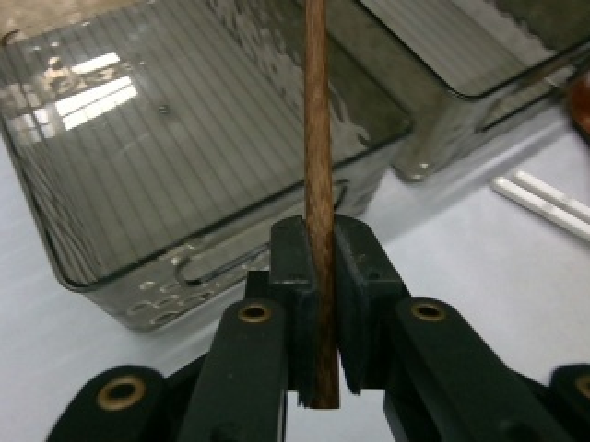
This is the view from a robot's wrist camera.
the surface at (11, 234) distance from viewpoint (meters) ... 0.217
the surface at (111, 76)/the brown chopstick at (318, 139) farther from lens ... surface at (111, 76)
the surface at (70, 118) depth estimate (meters) ... 0.255
camera depth of the surface at (570, 105) (meters) ... 0.280
farther target (the surface at (437, 347), the surface at (530, 319)) ... surface at (530, 319)
d(the brown chopstick at (318, 139), the surface at (530, 319)) (meters) ... 0.180
the surface at (259, 142) distance from viewpoint (meters) ... 0.256
the surface at (111, 76) to the surface at (437, 347) straight line (meters) ... 0.285
